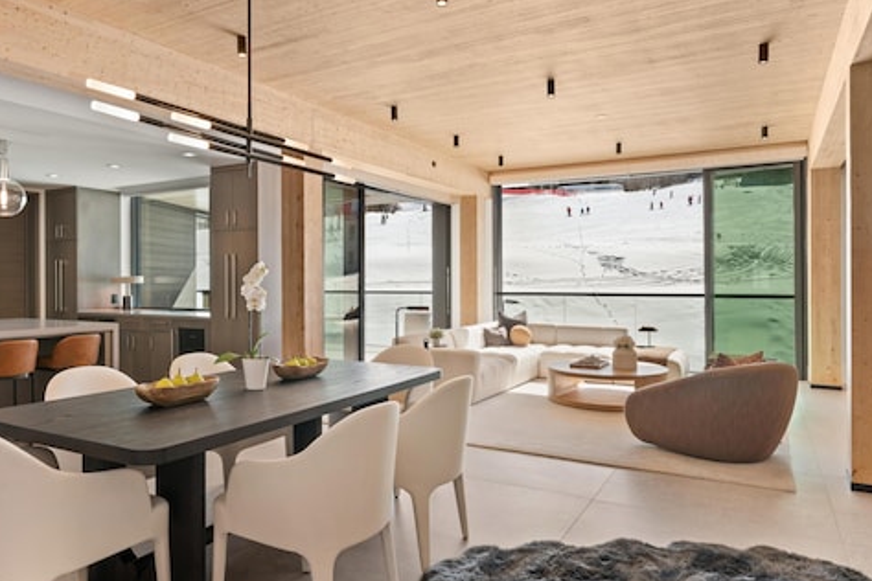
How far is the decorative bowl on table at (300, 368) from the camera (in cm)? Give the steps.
Opposite edges: (274, 373), (328, 362)
Physical size ≈ 28.4 cm
Size in pixels = sqrt((328 - 274)^2 + (373 - 362)^2) = 55 px
Focal length ≈ 640 px
Depth = focal length * physical size / size in pixels = 640 * 28.4 / 55 = 330.5 cm
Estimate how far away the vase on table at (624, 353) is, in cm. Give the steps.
Opposite edges: (624, 334), (624, 373)
Physical size ≈ 36.0 cm
Size in pixels = 373 - 334 = 39 px
Depth = focal length * physical size / size in pixels = 640 * 36.0 / 39 = 590.8 cm
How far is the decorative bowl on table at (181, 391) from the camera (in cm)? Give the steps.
Opposite edges: (135, 392), (218, 382)
Physical size ≈ 33.9 cm
Size in pixels = sqrt((218 - 135)^2 + (392 - 382)^2) = 84 px
Depth = focal length * physical size / size in pixels = 640 * 33.9 / 84 = 258.3 cm
